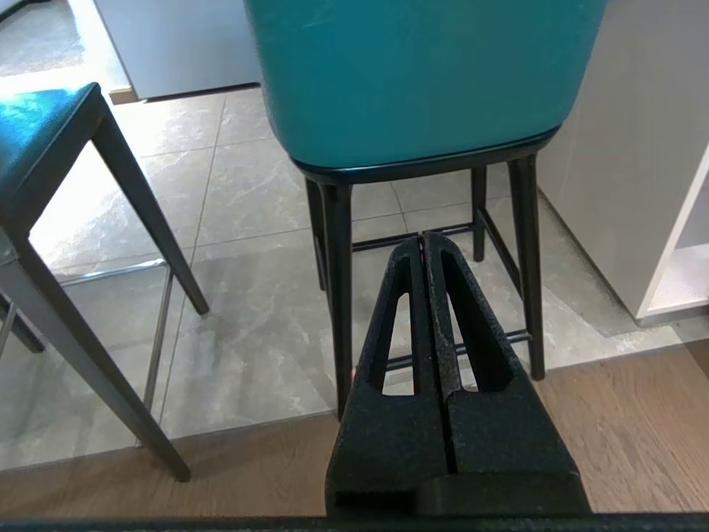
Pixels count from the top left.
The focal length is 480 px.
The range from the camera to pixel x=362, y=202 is 141.2 centimetres.
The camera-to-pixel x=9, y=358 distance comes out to 112.7 centimetres.
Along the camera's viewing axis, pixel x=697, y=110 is 62.7 centimetres out.
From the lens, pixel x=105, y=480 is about 88.3 centimetres away.
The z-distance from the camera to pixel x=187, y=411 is 96.3 centimetres.
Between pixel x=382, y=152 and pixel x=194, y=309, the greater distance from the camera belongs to pixel x=194, y=309.
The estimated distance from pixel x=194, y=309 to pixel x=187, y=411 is 27.6 centimetres.
